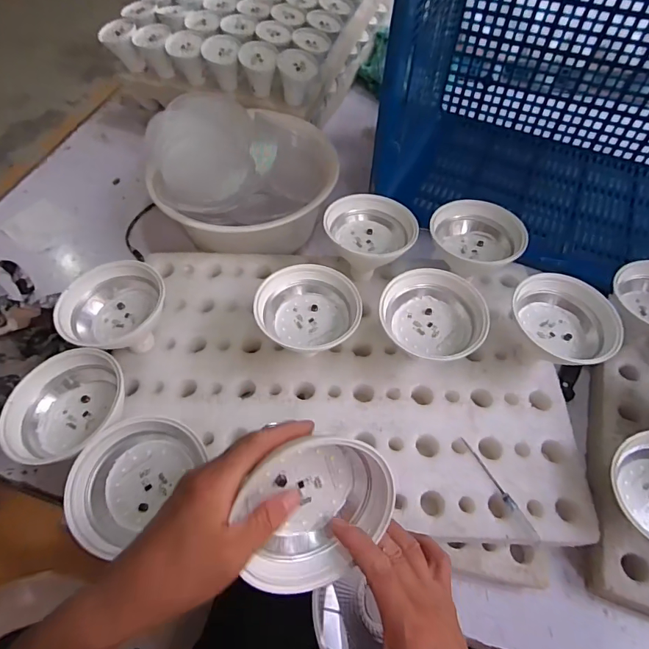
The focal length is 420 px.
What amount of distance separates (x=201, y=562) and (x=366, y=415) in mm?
273

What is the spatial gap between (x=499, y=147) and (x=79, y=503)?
90.5cm

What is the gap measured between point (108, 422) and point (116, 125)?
765 mm

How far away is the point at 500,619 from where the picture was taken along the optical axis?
0.420 meters

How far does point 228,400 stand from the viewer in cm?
48.2

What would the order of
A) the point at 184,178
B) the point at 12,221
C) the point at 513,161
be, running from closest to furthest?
the point at 184,178 → the point at 12,221 → the point at 513,161

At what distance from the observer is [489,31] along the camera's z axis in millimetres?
772

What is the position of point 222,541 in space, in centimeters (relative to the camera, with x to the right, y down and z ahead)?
(-5.8, 12.2, 23.3)

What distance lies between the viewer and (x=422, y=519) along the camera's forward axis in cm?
40.9

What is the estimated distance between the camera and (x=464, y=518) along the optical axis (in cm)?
41.2

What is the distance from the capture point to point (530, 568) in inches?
16.45

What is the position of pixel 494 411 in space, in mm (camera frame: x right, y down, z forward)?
(194, 100, 477)

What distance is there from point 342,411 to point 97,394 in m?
0.259

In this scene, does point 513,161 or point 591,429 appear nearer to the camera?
point 591,429

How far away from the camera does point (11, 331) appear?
1.652 ft

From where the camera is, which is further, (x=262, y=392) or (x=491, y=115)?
(x=491, y=115)

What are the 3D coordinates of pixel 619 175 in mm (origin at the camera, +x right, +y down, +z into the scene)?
(562, -282, 812)

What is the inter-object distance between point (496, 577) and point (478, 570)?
0.022 metres

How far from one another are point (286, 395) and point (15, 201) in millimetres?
651

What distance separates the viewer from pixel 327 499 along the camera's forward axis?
12.22 inches

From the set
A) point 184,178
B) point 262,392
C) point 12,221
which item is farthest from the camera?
point 12,221

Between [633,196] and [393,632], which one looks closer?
[393,632]

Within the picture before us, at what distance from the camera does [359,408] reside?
479 millimetres
